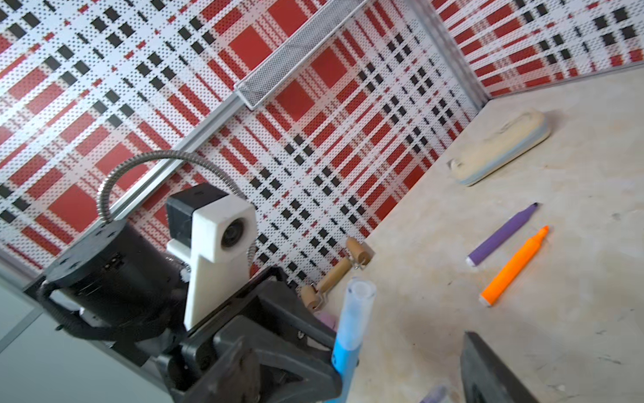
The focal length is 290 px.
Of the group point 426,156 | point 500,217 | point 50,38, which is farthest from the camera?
point 426,156

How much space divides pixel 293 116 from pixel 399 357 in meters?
0.534

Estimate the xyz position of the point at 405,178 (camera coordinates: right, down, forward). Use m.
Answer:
(0.237, -0.062, 0.795)

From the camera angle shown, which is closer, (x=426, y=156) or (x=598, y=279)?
(x=598, y=279)

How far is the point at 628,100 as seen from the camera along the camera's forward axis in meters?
0.371

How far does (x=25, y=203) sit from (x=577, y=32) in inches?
43.81

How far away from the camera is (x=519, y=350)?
0.280 metres

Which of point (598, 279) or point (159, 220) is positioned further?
point (159, 220)

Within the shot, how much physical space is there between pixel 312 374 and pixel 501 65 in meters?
0.789

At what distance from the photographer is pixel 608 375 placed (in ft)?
0.707

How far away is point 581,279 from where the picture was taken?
275mm

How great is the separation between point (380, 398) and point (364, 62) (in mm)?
668

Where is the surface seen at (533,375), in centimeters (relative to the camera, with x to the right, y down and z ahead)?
(19.9, 15.2, 25.7)

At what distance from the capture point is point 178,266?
10.92 inches

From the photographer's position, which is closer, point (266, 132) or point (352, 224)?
point (266, 132)

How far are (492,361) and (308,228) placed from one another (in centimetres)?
69.5

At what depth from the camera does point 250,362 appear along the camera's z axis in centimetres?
9.8

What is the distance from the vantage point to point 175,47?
25.68 inches

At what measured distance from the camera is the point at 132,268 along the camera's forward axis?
234 millimetres

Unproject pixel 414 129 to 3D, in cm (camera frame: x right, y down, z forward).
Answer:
(26.1, -18.8, 77.8)

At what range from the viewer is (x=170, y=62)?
65.5cm

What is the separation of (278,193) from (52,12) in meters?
0.527

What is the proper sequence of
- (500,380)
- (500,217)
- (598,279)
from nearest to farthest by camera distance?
(500,380) < (598,279) < (500,217)
